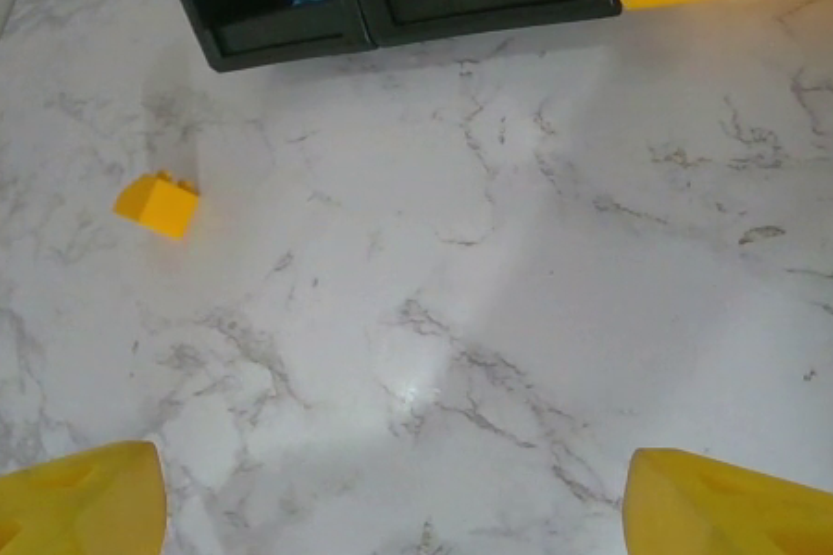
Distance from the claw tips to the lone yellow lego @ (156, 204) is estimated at 35.2 cm.
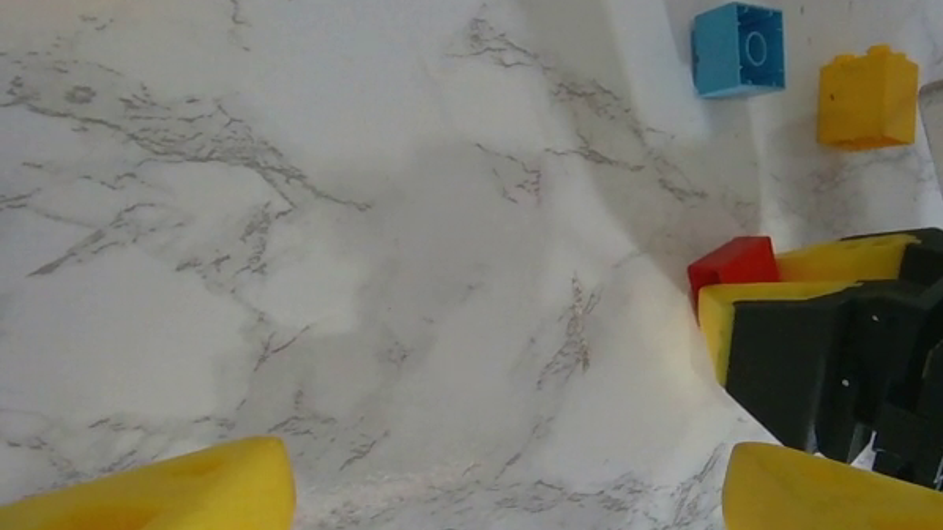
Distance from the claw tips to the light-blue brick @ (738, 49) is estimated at 20.7 cm.
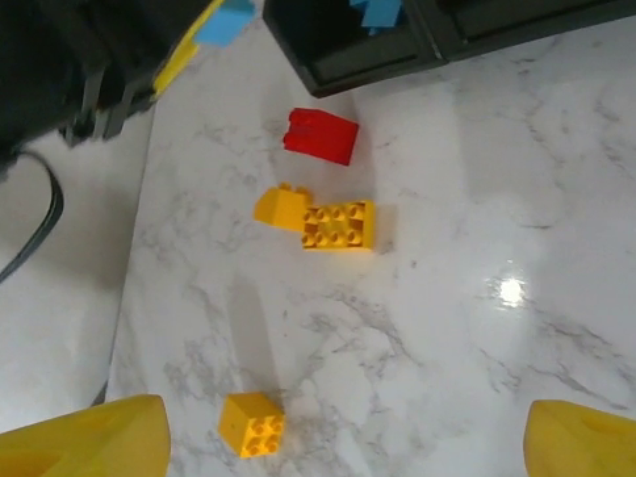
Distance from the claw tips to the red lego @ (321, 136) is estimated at 28.3 cm.
